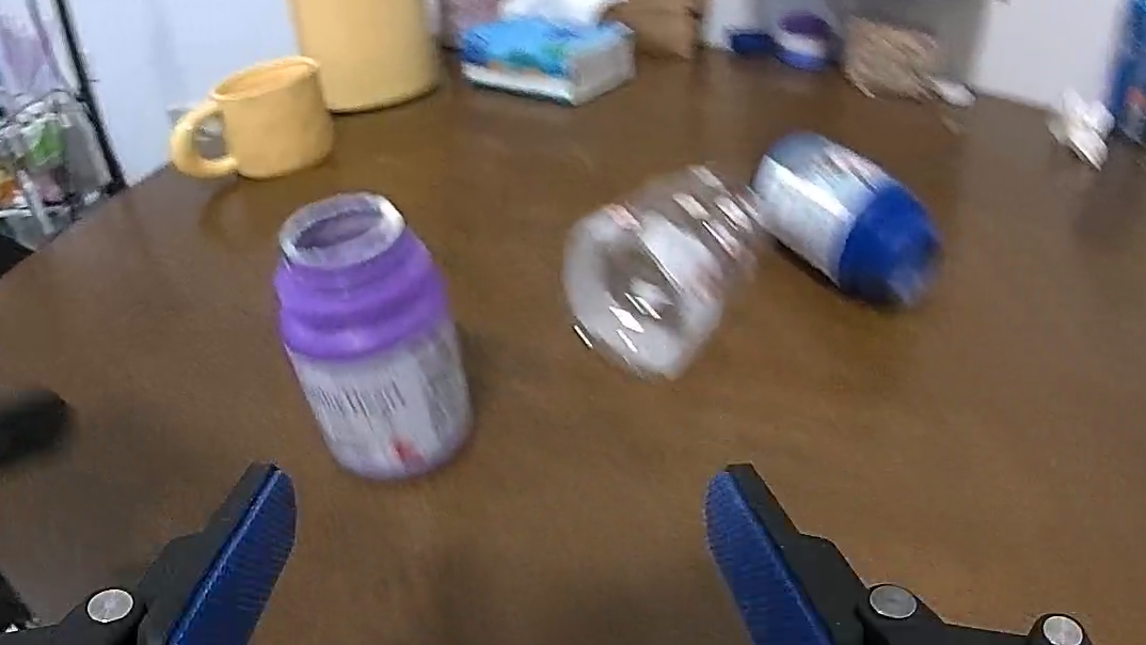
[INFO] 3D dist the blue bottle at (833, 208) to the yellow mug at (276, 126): 40.8 cm.
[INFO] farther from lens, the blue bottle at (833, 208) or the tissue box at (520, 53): The tissue box.
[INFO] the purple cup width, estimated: 5.9 cm.
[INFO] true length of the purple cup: 10.9 cm.
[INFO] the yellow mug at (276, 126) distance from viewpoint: 49.3 cm.
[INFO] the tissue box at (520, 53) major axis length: 16.6 cm.
